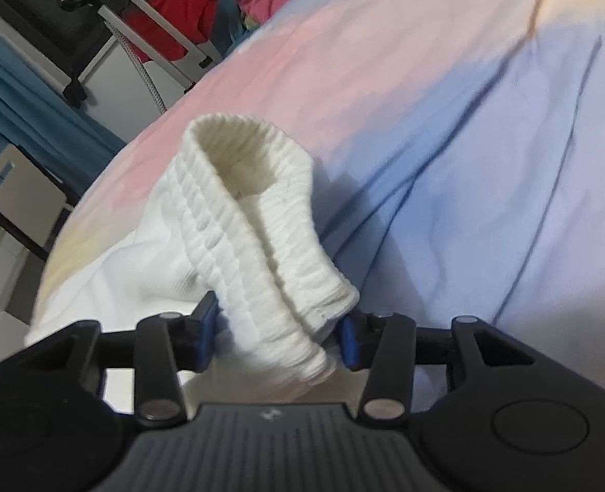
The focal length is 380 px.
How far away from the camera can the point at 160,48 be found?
3.957 ft

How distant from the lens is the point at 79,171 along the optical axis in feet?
6.030

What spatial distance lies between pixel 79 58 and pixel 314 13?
1.797m

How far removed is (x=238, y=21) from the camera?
1273 mm

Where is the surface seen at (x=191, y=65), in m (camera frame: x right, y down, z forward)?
(-0.405, -0.662, 1.264)

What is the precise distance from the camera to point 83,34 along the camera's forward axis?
149.5 centimetres

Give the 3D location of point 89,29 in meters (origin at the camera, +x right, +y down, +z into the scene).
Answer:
(-1.057, -1.072, 1.484)

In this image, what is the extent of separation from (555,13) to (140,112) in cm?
195.5

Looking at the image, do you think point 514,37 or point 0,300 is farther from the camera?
point 0,300

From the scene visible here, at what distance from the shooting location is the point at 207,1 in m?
1.098

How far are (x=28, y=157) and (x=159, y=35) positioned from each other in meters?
0.799

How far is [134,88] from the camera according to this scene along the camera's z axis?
5.481ft

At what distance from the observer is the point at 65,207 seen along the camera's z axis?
58.77 inches

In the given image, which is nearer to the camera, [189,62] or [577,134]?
[577,134]

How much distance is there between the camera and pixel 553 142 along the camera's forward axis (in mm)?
152

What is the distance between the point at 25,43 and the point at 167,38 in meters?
1.046

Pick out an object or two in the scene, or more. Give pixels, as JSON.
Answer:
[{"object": "ribbed waistband", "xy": [262, 244]}]

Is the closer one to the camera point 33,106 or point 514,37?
point 514,37
